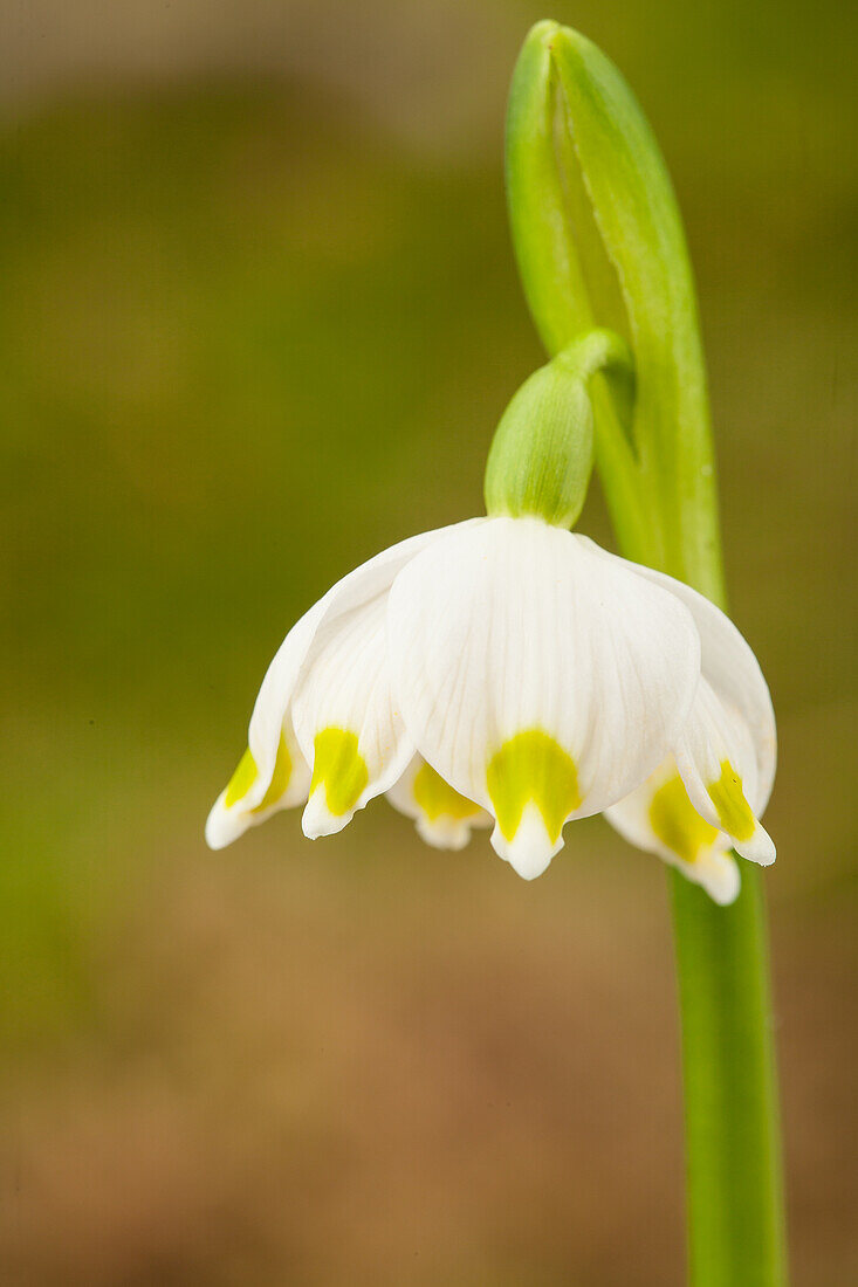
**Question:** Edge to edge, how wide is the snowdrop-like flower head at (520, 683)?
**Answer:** 1 in

